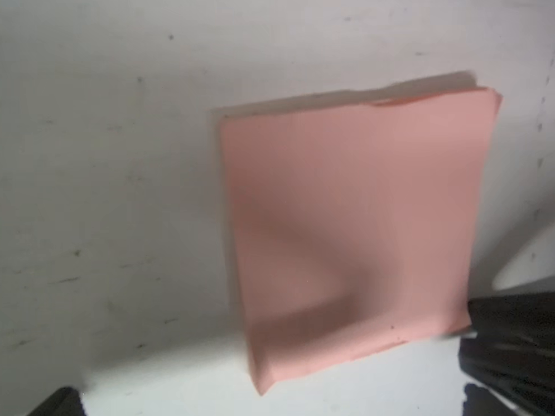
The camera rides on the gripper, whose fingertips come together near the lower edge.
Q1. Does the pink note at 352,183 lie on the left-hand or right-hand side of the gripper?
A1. right

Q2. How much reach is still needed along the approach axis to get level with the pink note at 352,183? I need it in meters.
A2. 0.03 meters

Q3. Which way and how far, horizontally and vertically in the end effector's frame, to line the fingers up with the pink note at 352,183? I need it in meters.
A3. right: 0.02 meters; up: 0.04 meters

